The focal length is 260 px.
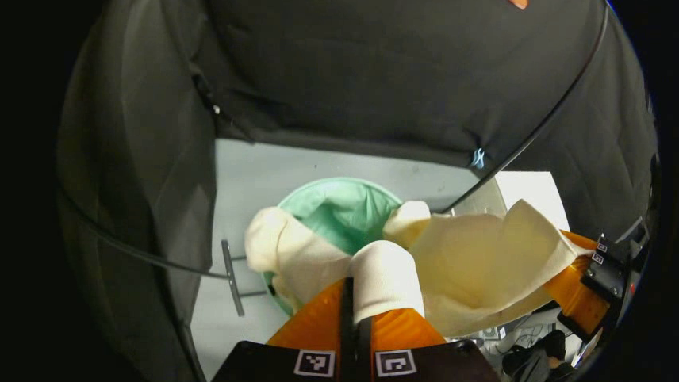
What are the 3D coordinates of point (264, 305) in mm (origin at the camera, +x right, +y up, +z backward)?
(-241, -414, -703)

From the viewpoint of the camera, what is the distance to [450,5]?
50.2cm

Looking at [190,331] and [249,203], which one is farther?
[249,203]

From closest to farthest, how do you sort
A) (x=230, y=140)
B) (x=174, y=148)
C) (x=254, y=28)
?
(x=254, y=28), (x=174, y=148), (x=230, y=140)

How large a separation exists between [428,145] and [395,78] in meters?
0.489

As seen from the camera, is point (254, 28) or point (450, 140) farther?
point (450, 140)

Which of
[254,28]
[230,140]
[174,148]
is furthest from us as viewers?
[230,140]

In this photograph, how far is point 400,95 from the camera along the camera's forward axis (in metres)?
0.874

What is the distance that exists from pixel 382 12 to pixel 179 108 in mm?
801

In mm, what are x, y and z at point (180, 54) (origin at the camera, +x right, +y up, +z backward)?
(-545, 499, -598)

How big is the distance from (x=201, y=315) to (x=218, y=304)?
0.080m

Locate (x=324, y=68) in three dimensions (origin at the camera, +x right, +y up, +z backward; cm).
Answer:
(-5.5, 46.0, -74.9)

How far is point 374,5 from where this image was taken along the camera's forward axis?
20.72 inches

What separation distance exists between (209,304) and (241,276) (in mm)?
164

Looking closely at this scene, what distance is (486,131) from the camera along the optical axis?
1040 millimetres

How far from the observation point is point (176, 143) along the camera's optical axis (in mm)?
804

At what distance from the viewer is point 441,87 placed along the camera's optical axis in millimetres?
826

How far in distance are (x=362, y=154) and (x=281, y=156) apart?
0.382 metres

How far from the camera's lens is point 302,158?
112.3 cm

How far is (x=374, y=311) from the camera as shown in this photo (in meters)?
0.111

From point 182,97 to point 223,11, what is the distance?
0.402 meters

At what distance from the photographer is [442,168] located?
1309 millimetres

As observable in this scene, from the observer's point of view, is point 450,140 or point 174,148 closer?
point 174,148
